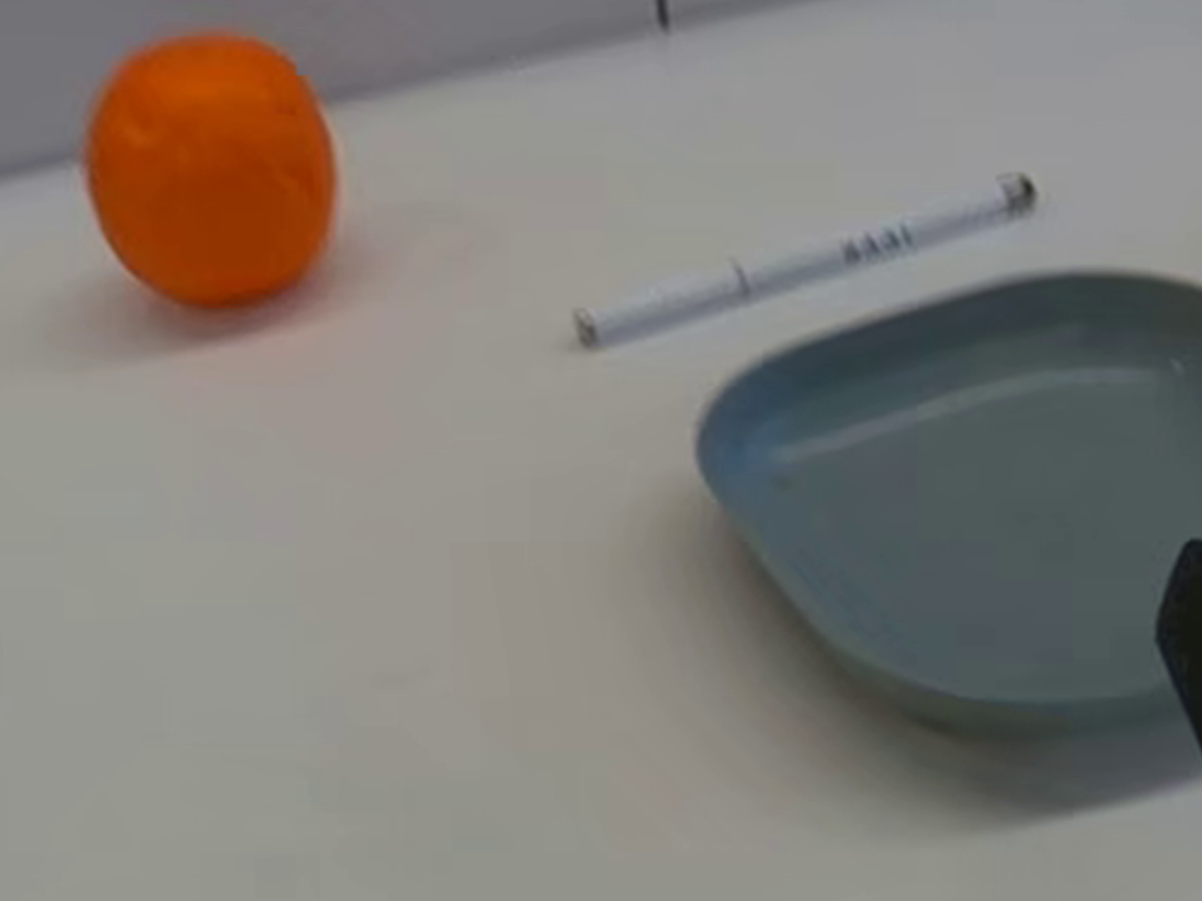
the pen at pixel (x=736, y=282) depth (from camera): 43.0 cm
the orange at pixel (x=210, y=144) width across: 7.1 cm
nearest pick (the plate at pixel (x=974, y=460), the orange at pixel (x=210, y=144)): the plate
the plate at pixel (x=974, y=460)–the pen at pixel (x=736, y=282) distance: 10.7 cm
